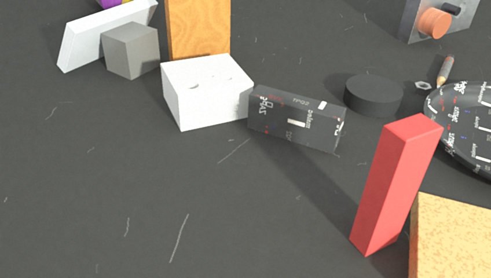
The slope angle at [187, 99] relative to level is 90 degrees.
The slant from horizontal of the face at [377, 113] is 90 degrees.
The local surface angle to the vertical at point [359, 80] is 90 degrees.
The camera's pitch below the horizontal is 37 degrees.
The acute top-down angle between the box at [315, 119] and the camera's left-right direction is 26 degrees.
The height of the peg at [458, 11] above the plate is 1 in.
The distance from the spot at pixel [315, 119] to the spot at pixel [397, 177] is 5 in.
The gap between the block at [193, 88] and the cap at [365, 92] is 4 in.
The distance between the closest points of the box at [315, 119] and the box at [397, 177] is 3 in.
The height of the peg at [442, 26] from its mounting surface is 1 in.
